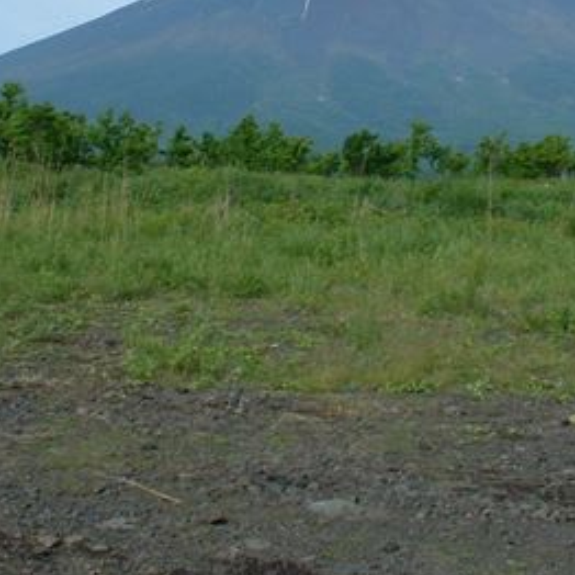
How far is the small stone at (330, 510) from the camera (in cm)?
395.9
